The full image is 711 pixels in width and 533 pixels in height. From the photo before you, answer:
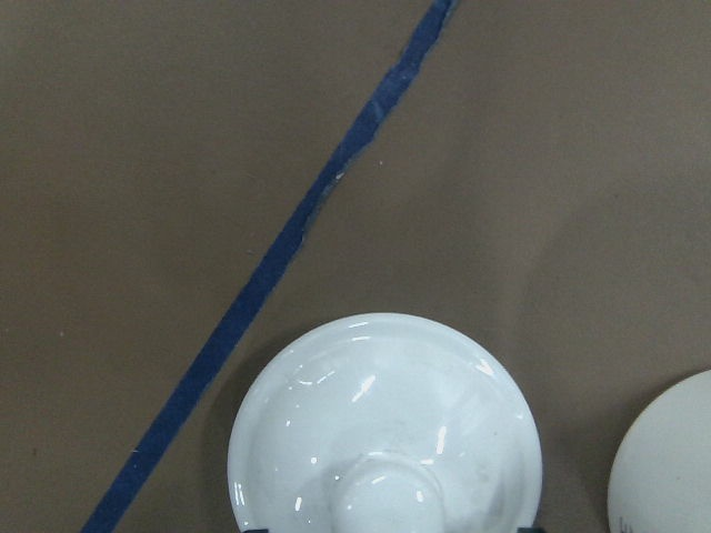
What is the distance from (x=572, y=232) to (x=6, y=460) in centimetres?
22.1

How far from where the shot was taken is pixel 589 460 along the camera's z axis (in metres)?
0.186

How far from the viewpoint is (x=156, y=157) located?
184 mm

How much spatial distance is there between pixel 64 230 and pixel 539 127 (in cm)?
17.3

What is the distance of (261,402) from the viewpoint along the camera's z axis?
171 millimetres

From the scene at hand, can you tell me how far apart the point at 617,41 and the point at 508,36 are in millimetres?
39

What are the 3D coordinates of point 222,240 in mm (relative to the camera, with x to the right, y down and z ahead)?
(-48, -10, 184)

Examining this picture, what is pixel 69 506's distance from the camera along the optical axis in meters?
0.187

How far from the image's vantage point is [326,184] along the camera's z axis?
0.184 metres

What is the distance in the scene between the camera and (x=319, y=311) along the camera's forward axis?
0.606 ft

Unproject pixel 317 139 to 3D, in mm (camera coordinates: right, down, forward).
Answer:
(-14, -46, 183)

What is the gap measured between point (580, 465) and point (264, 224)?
14.2 cm

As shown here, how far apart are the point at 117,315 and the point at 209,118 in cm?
7.8

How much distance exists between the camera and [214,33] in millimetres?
183

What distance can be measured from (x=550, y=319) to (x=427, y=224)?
0.055 meters

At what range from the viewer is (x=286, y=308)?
18.5 cm

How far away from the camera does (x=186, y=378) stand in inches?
7.32

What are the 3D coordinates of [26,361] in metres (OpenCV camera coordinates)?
(-0.120, 0.033, 0.187)
